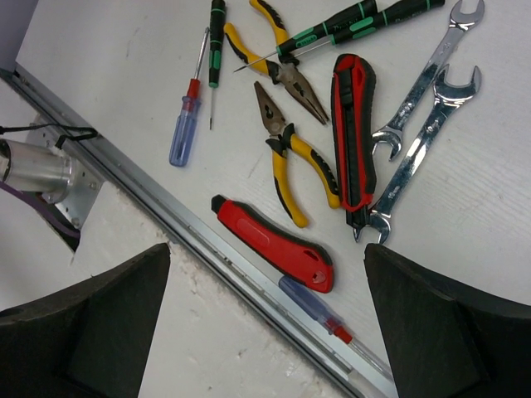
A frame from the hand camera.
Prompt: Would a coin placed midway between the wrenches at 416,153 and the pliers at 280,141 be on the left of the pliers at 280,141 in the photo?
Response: no

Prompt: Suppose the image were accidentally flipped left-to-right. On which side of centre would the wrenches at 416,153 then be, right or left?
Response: left

